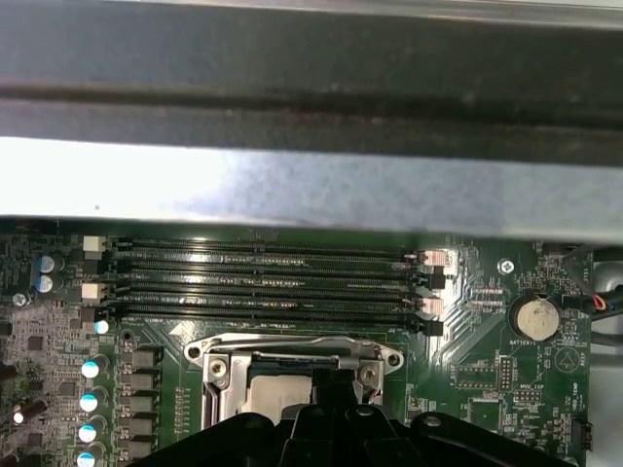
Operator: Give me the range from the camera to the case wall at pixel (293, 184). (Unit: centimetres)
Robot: Roughly 3 centimetres.
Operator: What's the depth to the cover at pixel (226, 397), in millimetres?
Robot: Roughly 175 millimetres.
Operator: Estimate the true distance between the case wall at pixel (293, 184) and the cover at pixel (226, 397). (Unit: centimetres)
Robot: Roughly 17 centimetres.
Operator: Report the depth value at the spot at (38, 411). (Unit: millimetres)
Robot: Roughly 176 millimetres.
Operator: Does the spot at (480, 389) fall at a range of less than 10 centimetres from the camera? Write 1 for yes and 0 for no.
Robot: 0
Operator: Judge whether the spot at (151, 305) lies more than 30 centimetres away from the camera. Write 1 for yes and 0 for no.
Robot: 0
